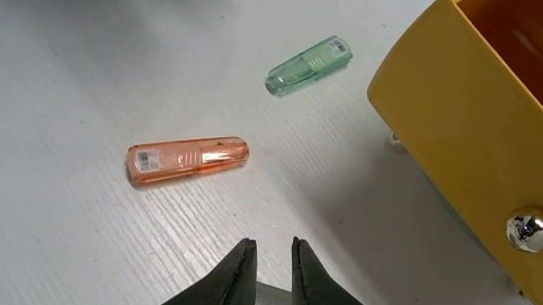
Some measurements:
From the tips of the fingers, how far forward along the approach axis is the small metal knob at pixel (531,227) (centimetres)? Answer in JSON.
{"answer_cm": 4.0}
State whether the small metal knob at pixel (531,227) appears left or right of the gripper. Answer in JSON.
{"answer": "right"}
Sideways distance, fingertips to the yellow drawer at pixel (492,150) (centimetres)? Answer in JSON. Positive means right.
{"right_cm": 10.3}
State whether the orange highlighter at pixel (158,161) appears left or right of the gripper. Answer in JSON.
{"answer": "left"}
